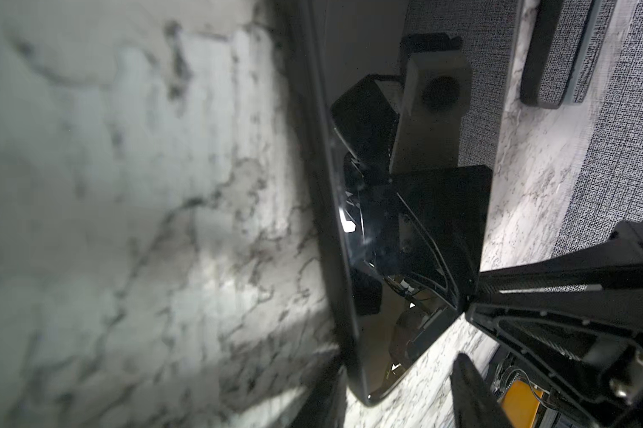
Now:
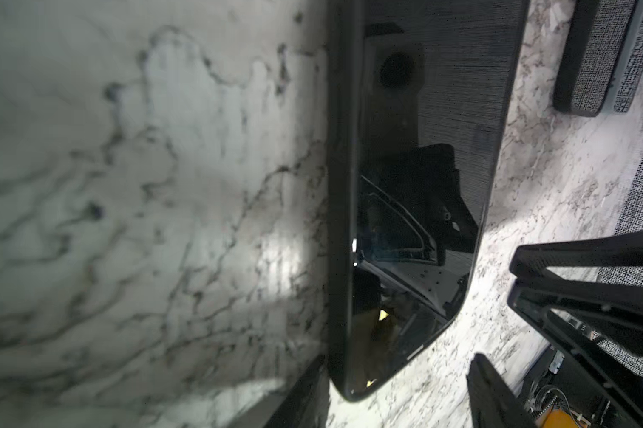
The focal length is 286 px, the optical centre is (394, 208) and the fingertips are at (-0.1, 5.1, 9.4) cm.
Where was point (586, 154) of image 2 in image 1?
[546, 145]
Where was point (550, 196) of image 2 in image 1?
[514, 190]
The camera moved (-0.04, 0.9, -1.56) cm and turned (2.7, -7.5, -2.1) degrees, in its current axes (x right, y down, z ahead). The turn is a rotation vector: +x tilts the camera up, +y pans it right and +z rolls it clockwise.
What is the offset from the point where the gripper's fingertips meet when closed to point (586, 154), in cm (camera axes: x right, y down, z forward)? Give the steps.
Match in image 1: (546, 145)
Lens distortion: small
Corrected for the turn = (546, 145) rotated by (-2.7, 7.5, 2.1) degrees = (598, 161)
Shift in x = 598 - 586 = 12 px
Pixels from centre = 598 - 394 = 204 px
Depth = (focal length × move right - pixels from centre × move ahead) / shift = (286 × (-0.04) - 204 × (-1.56)) / 12 = (-11.44 - (-318.24)) / 12 = 306.8 / 12 = 25.6 cm
Right of the camera ≈ 17.2 cm
Down from the camera ≈ -4.5 cm
Offset = (right, down, depth) - fingertips = (17.2, -4.5, 25.6) - (-0.1, 5.1, 9.4) = (17.3, -9.6, 16.2) cm
Between the fingers? no
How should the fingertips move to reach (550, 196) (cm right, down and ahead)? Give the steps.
Match in image 1: (514, 190)
Lens distortion: small
Corrected for the turn = (514, 190) rotated by (-2.7, 7.5, 2.1) degrees = (561, 208)
Shift in y = 208 - 196 = 12 px
Pixels from centre = 208 - 208 = 0 px
Depth = (focal length × move down - pixels from centre × move ahead) / shift = (286 × 0.9 - 0 × (-1.56)) / 12 = (257.4 - 0) / 12 = 257.4 / 12 = 21.4 cm
Right of the camera = (x - centre x) × depth / focal length = (550 - 394) × 21.4 / 286 = 11.7 cm
Down from the camera = (y - centre y) × depth / focal length = (196 - 208) × 21.4 / 286 = -0.9 cm
Offset = (right, down, depth) - fingertips = (11.7, -0.9, 21.4) - (-0.1, 5.1, 9.4) = (11.8, -6.0, 12.0) cm
Between the fingers? no
